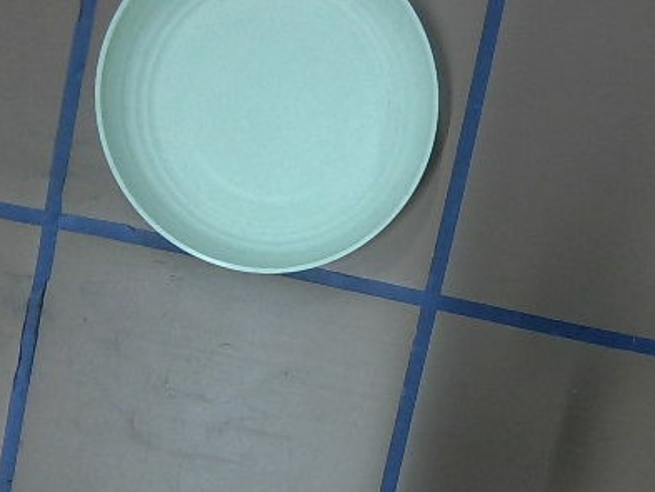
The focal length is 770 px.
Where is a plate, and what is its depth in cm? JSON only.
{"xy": [267, 97], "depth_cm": 47.2}
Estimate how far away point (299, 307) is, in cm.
48.7
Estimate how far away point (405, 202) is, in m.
0.46
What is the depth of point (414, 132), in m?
0.47
